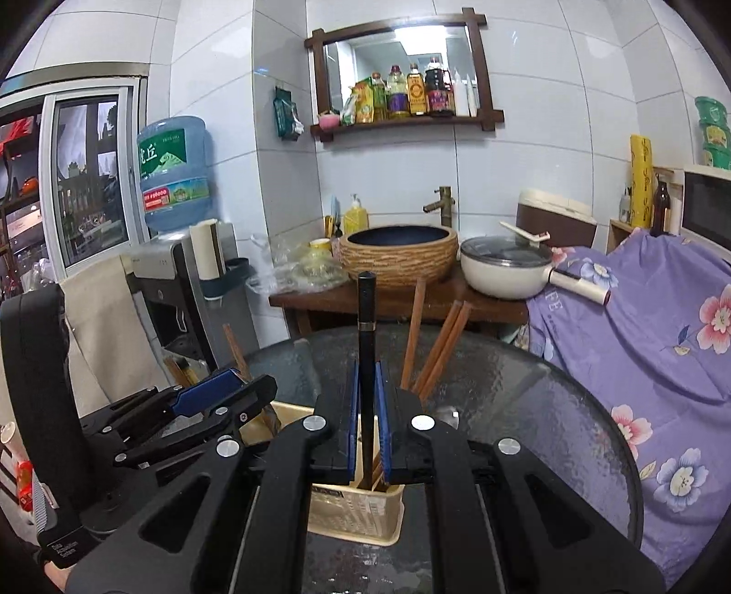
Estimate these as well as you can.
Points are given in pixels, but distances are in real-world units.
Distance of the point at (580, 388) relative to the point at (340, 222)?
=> 41.7 in.
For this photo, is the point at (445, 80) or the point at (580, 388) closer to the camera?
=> The point at (580, 388).
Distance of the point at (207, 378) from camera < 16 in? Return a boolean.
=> True
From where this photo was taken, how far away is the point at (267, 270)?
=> 37.0 in.
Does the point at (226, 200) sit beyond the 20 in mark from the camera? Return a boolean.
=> True
